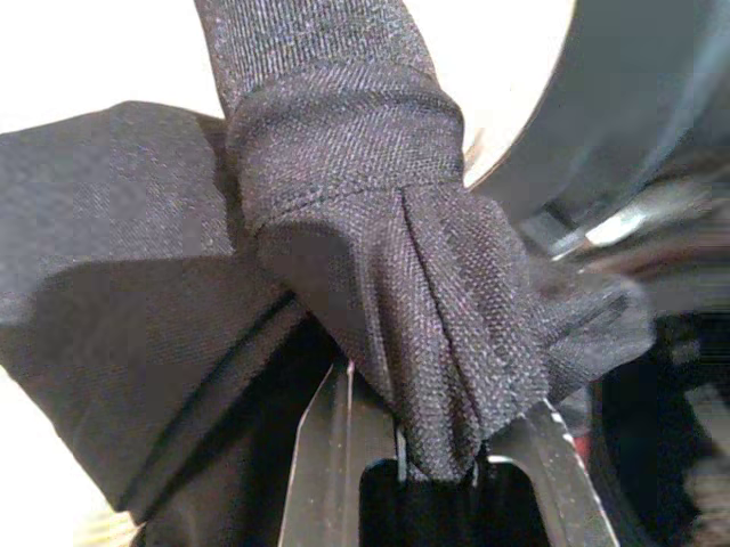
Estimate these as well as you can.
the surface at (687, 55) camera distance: 16 centimetres
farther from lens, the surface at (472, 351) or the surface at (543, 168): the surface at (543, 168)
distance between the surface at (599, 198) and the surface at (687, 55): 7 centimetres
